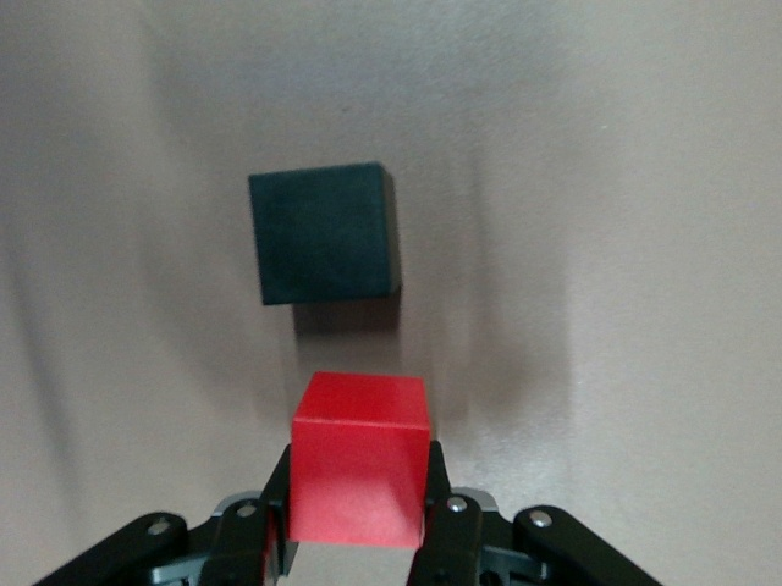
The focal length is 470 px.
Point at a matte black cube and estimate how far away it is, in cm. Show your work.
Location: (324, 232)
Edges: (319, 168), (333, 302)
Apparent size = sqrt((333 - 319)^2 + (302 - 168)^2) = 135 px
Actual size ≈ 3.1 cm
Distance = focal length * actual size / apparent size = 470 * 3.1 / 135 = 10.8 cm
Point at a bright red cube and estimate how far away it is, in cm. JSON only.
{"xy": [361, 458], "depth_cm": 11.6}
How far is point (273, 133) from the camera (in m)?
0.153
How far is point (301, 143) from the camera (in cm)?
15.2
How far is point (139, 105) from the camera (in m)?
0.159
